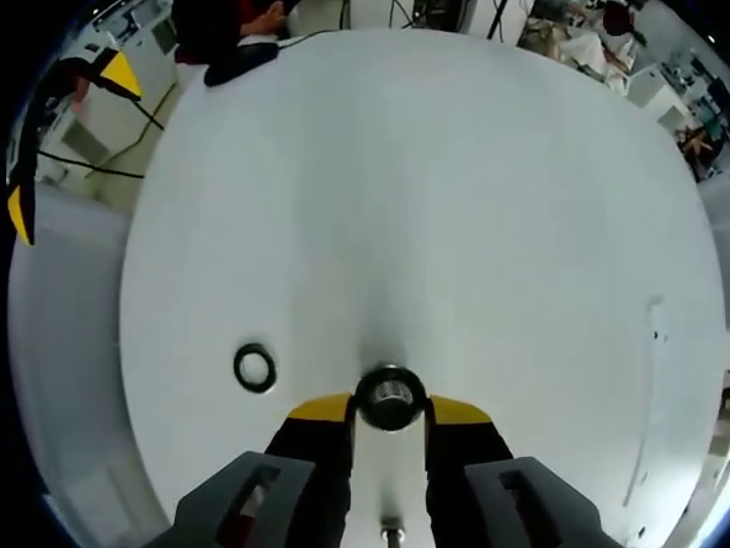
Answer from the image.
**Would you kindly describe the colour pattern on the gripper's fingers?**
The fingers are black with yellow sections near their tips.

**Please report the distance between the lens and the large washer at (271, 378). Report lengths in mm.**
160mm, roughly.

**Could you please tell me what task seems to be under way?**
A gripper seems to be picking up or placing a dark, round ring-like part on a white surface.

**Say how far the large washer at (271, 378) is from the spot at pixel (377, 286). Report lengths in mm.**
Close to 97mm.

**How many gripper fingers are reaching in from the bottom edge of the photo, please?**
There are two gripper fingers reaching in from the bottom edge.

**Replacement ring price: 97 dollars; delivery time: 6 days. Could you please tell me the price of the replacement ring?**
97 dollars

